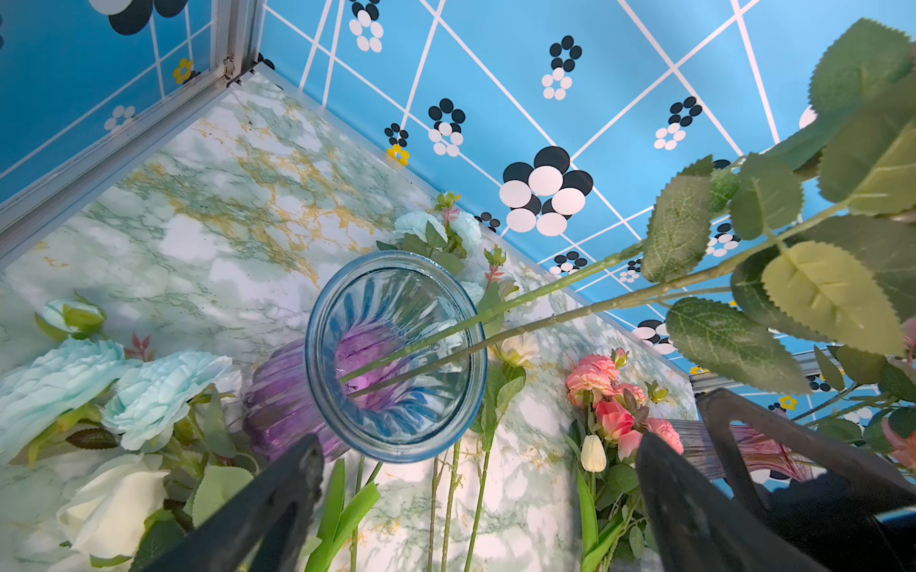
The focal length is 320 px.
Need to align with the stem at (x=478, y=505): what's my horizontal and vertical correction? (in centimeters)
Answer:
0.6 cm right, 31.9 cm down
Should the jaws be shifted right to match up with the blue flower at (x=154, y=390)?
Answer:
no
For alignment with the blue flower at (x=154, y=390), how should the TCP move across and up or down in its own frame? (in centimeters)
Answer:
21.4 cm left, 7.6 cm down
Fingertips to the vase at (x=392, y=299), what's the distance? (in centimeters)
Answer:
~11.9 cm
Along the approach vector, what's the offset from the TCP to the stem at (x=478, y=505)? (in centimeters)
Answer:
~15.8 cm
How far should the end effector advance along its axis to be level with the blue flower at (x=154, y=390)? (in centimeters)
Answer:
~9.4 cm
